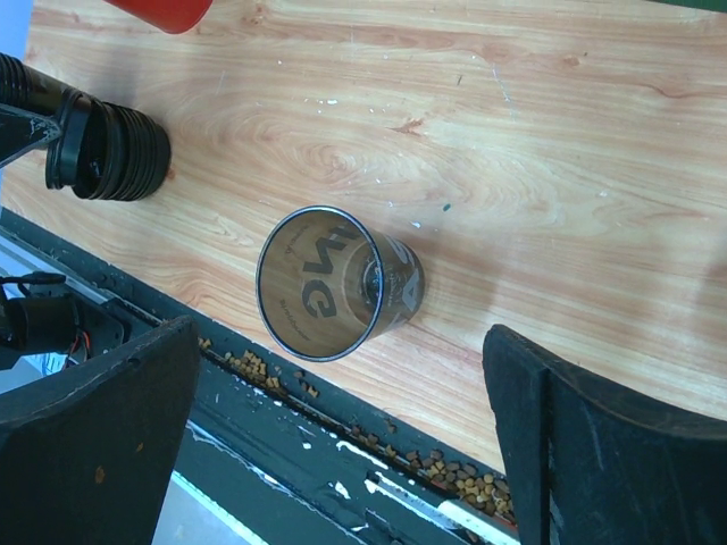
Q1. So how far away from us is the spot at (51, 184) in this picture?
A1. 42.3cm.

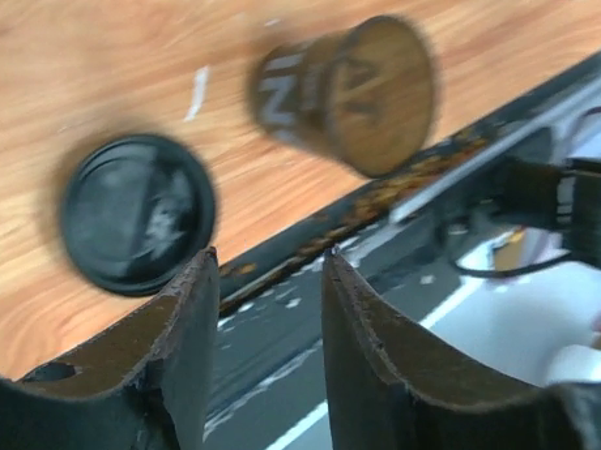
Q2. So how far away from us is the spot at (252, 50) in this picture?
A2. 35.3cm.

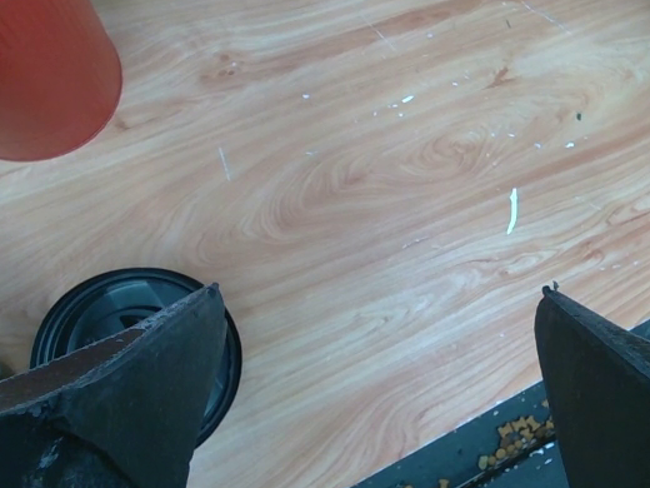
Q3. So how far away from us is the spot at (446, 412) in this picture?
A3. 33.5cm.

